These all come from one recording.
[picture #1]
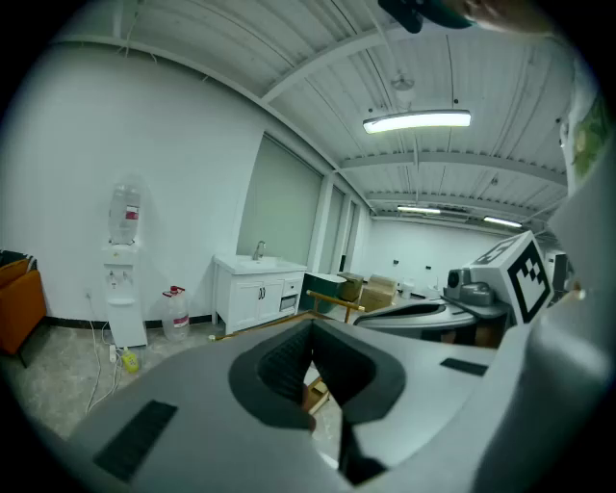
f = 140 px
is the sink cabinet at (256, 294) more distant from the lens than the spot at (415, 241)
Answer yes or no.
No
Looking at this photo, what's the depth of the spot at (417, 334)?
Around 0.3 feet.
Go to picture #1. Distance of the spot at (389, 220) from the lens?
About 14.8 feet.
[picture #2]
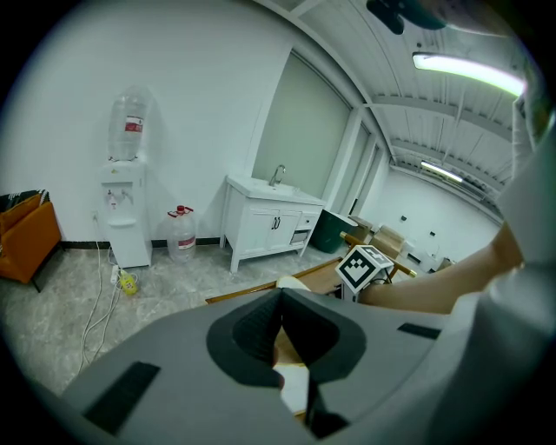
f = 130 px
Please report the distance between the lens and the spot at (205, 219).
Close to 4.1 feet.
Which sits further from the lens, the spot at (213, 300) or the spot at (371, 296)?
The spot at (213, 300), by depth.
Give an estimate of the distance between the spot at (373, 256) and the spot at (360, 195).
Roughly 12.0 feet.
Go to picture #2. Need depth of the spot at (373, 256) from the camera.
Approximately 0.7 feet.
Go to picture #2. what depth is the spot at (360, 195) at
The camera is 10.2 feet from the spot at (360, 195).
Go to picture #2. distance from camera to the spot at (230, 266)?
Close to 4.0 feet.
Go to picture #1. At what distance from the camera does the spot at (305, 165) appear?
It's about 7.9 feet away.
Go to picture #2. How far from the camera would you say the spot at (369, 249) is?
Maybe 0.7 feet.
